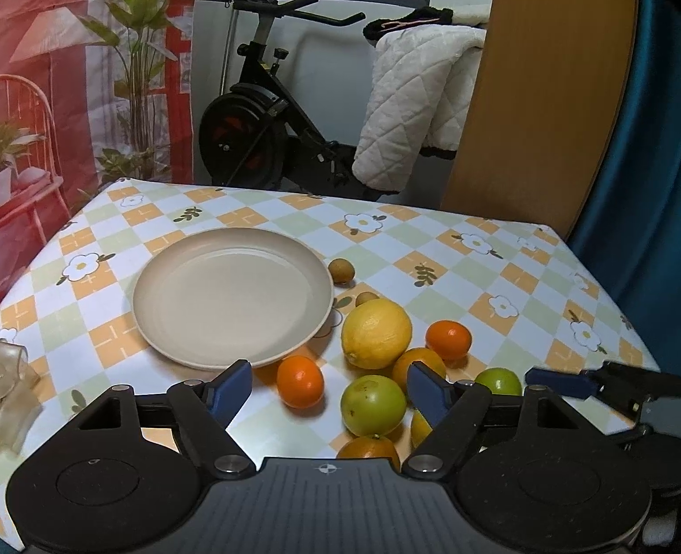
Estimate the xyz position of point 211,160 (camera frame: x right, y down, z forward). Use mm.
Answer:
(-562, -516, 1312)

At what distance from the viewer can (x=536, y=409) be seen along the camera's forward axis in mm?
74

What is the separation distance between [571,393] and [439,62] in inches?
30.14

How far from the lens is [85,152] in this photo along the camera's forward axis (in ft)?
2.134

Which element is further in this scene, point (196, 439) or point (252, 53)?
point (252, 53)

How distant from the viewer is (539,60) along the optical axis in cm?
45.3

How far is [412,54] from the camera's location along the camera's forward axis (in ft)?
2.248

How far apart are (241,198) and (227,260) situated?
0.562 feet

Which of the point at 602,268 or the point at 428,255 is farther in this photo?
the point at 602,268

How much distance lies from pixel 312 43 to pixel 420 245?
1196 mm

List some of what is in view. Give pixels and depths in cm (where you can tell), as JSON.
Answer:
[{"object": "white quilted cover", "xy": [407, 110], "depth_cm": 73.6}, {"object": "beige plate", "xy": [231, 299], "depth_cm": 31.1}, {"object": "green fruit", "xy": [372, 405], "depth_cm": 21.0}, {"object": "exercise bike", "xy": [257, 136], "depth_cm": 114.7}, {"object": "wooden board", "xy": [539, 105], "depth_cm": 50.7}, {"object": "blue curtain", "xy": [645, 145]}]

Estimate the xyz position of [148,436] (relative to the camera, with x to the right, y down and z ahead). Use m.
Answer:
(-0.142, 0.117, 0.193)

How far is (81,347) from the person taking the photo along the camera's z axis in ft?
0.771

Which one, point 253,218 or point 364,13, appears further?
point 364,13

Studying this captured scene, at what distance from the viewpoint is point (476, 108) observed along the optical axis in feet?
1.889

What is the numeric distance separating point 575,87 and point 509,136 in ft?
0.633

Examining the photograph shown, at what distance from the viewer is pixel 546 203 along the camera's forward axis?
0.609 meters

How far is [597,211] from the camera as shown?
53.1 centimetres
